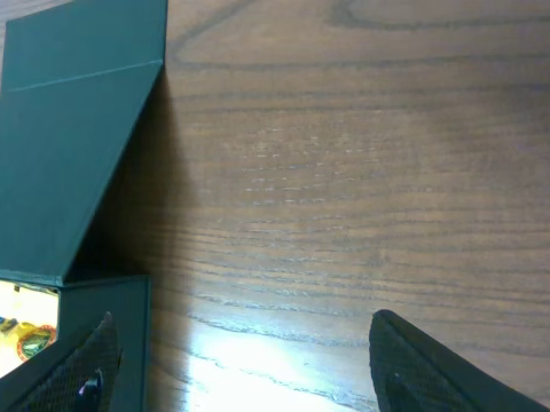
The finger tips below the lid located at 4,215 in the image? yes
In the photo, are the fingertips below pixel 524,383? no
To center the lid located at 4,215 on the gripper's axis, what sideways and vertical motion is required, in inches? left by 6.5, down by 1.7
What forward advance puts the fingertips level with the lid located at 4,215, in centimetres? 15.8
